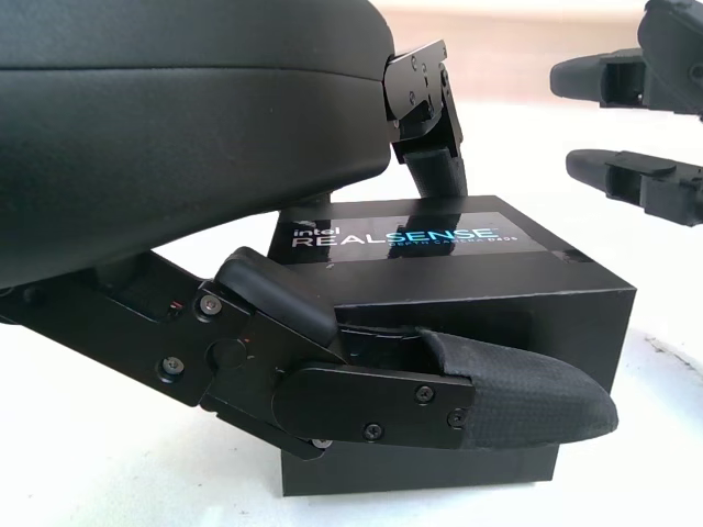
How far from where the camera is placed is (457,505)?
14.0cm

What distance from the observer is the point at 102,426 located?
0.530 ft

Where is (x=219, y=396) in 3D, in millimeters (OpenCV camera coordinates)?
(-25, 26, 82)

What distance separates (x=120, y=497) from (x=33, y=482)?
0.030 metres

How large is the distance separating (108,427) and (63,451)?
1.5cm

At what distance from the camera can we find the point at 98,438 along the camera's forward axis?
0.514ft

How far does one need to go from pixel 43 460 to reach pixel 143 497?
0.042 metres

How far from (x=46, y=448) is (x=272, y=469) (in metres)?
0.081

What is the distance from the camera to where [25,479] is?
140 mm

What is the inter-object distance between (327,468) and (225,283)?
0.077m

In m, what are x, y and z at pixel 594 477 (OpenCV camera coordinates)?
(0.087, 0.078, 0.153)

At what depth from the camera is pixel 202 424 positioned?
0.165 m

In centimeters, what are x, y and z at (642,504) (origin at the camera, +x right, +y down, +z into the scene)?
(9.9, 8.3, 14.4)

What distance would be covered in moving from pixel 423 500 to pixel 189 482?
0.255ft

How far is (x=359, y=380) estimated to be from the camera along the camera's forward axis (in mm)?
80

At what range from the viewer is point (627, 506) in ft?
0.470

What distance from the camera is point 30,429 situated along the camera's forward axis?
158 mm

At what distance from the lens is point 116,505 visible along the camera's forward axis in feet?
0.439
